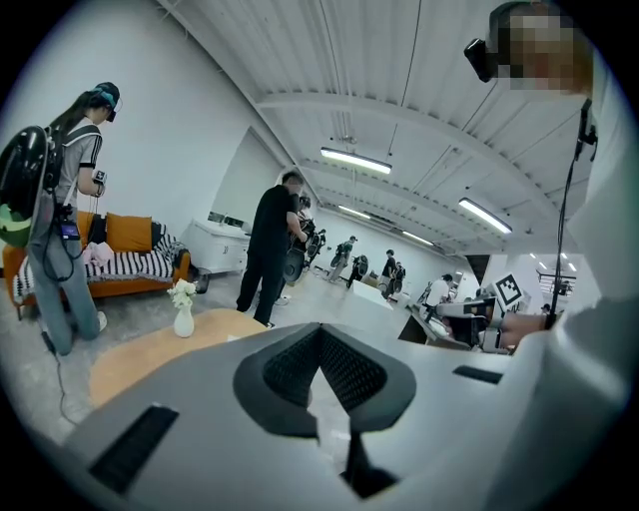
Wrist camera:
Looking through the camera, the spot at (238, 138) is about 1.82 m away.
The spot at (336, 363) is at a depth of 0.08 m.
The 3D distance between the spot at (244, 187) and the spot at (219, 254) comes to 1.43 m.
